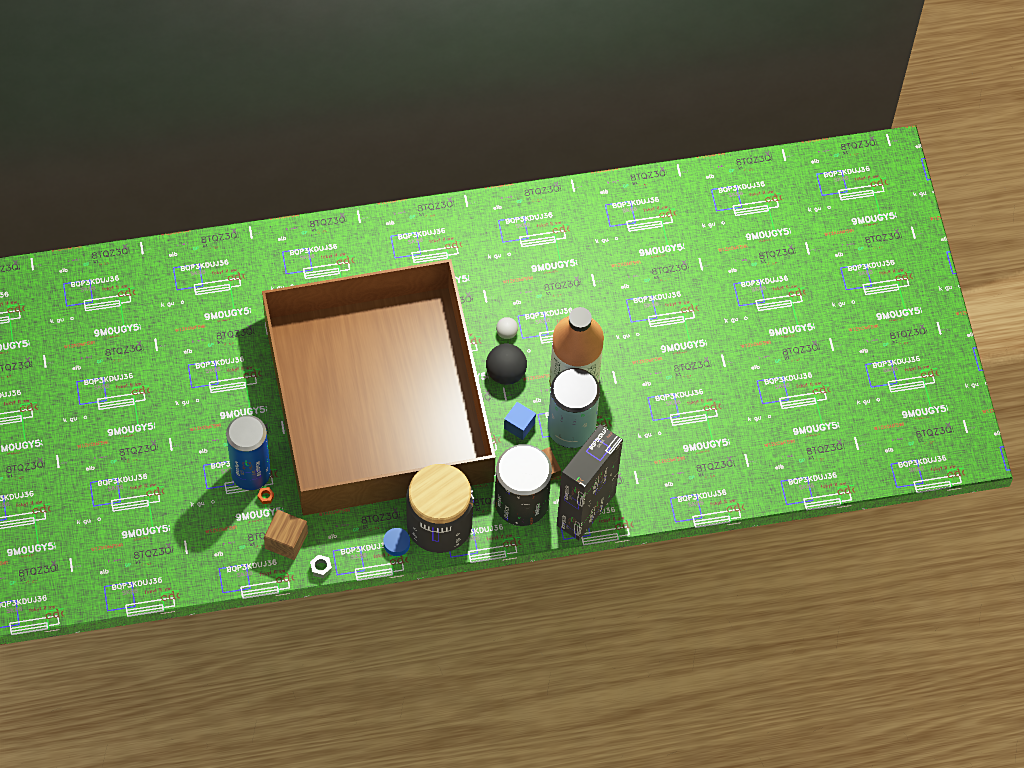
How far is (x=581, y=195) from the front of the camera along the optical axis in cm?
448.3

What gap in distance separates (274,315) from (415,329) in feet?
0.644

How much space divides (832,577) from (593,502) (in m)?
1.069

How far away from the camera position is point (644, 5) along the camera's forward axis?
4314mm

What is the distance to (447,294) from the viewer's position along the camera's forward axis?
14.448ft

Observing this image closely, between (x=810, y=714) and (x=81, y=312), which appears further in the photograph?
(x=810, y=714)

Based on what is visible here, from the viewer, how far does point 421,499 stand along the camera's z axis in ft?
13.614

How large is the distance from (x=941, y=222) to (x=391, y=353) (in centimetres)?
80.6

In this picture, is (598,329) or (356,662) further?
(356,662)

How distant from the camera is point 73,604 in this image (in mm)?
4188

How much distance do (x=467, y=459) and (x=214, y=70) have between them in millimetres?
629

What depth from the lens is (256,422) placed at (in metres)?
4.165

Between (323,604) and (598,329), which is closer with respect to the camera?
(598,329)

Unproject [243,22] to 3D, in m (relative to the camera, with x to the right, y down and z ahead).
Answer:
(-0.355, -0.478, 4.173)

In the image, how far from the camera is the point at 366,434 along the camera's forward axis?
4306 millimetres

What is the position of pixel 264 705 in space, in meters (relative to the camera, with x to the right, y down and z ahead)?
(-0.395, 0.513, 5.037)

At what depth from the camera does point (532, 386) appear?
14.264 feet
